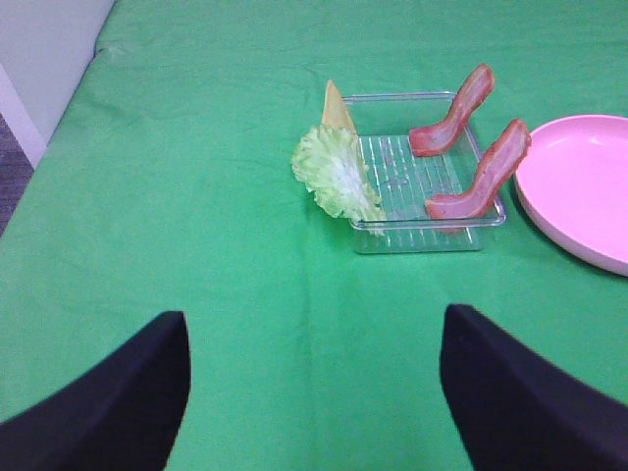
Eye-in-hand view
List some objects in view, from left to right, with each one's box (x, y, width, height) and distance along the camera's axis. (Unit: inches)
1. green lettuce leaf: [291, 125, 96, 97], 17.4 in
2. bacon strip: [409, 64, 86, 92], 21.3 in
3. bacon strip: [425, 119, 107, 100], 16.8 in
4. pink plate: [516, 115, 112, 162], 19.9 in

